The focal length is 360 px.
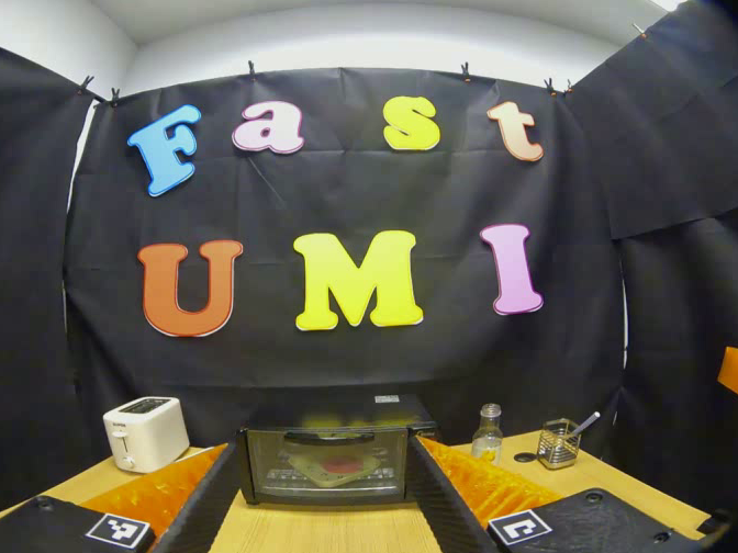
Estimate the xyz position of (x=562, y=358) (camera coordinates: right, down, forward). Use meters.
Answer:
(0.553, 0.246, 0.856)

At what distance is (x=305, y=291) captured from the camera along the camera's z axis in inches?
34.17

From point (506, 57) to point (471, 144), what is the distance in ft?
2.241

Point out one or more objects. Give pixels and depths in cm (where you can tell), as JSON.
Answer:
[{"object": "white toaster", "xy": [145, 432], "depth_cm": 51.1}, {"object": "wire holder", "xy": [560, 442]}, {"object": "black electric oven", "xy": [328, 460], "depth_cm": 47.8}, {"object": "small glass bottle", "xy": [489, 432]}]

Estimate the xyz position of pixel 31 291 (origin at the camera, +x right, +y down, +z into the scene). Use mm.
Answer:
(-844, 25, 576)

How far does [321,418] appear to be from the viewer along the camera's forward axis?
51.6 cm

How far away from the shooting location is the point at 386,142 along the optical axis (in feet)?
3.310

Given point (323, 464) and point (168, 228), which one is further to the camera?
point (168, 228)

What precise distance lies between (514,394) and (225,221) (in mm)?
953

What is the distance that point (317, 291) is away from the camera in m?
0.869

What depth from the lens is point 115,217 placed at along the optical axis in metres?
0.814

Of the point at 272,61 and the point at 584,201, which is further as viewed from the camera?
the point at 272,61

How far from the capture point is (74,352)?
698 millimetres

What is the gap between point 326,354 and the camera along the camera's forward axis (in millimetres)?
824

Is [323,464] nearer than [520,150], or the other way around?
[323,464]

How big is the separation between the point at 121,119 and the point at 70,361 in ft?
3.023

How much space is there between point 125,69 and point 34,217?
1.181m

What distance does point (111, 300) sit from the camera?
2.519 feet
